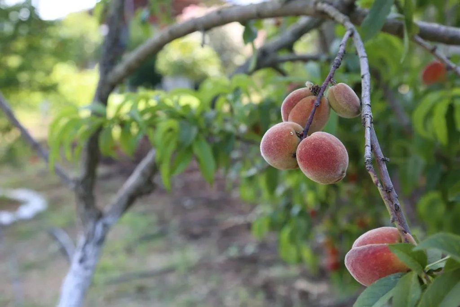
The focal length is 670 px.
Can the hand, opened 50 millimeters, get around the ripe peach at x=374, y=255?
nope
Can the hand, opened 20 millimeters, get around the twig at x=390, y=190?
yep
which of the ripe peach at x=374, y=255 and the green leaf at x=167, y=160 does the camera see from farther away
the green leaf
Quick one: depth of the twig at x=390, y=190, in mm?
approximately 635 millimeters
Range to the peach tree branch at x=327, y=80, in mm?
approximately 699 millimeters
